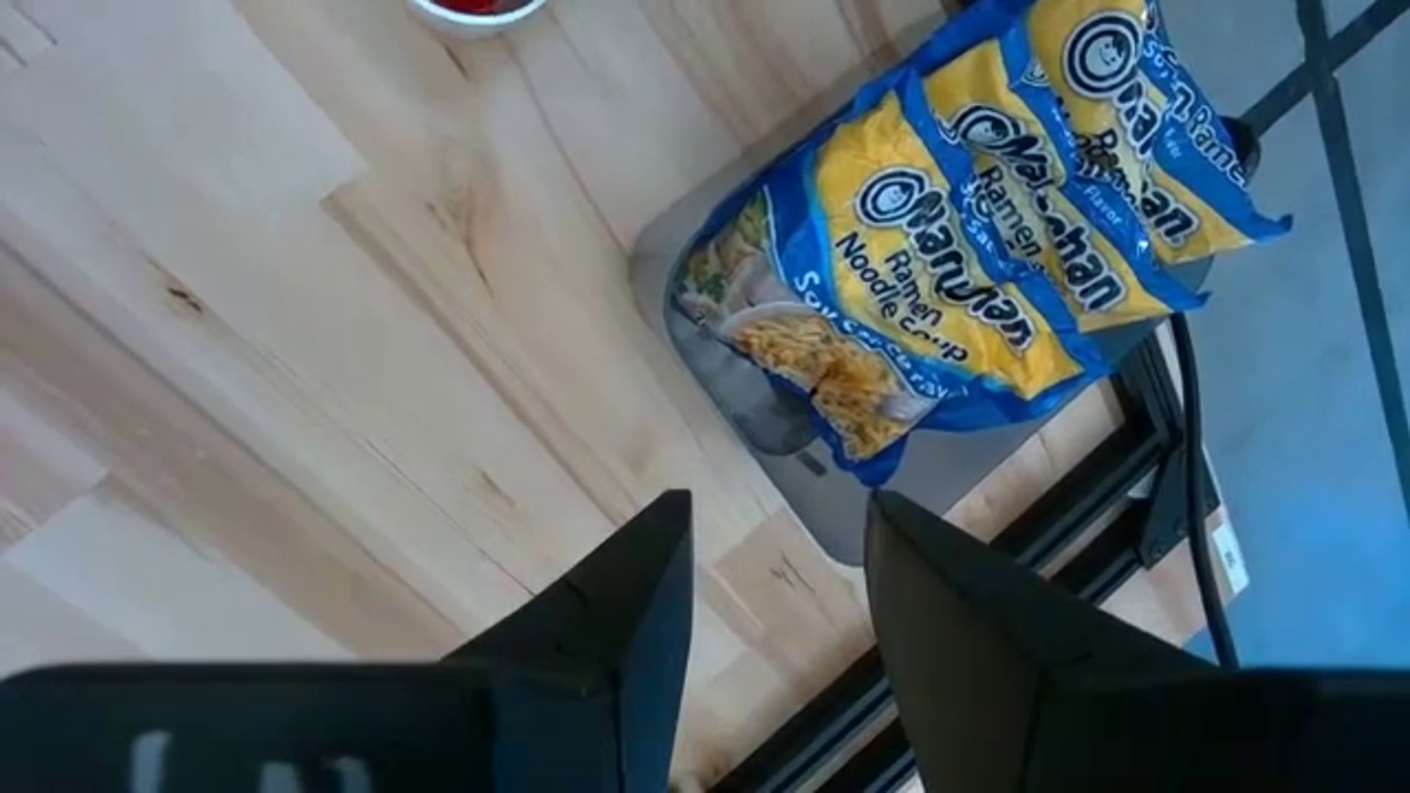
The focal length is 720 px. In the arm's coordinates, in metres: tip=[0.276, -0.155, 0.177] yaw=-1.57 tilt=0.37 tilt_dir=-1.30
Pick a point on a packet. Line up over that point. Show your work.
Packet: pixel (1153, 135)
Going straight down, the gripper lands at: (575, 328)
Offset right in the image ≈ 0.166 m
Offset up in the image ≈ 0.069 m
Image right, in the arm's axes = (cos(yaw), sin(yaw)) = (cos(-1.57), sin(-1.57)) = (0.001, -1.000)
Image up, in the arm's axes = (-sin(yaw), cos(yaw)) = (1.000, 0.001)
Move = offset right · image right + offset up · image up = 0.166 · (0.001, -1.000) + 0.069 · (1.000, 0.001) = (0.069, -0.166) m
Goal = tip + move = (0.276, -0.155) + (0.069, -0.166) = (0.345, -0.321) m
Distance to move = √(0.069² + (-0.166)²) = 0.180 m
Lined up before the move (within 0.02 m)? 0.180 ≥ 0.02, so no
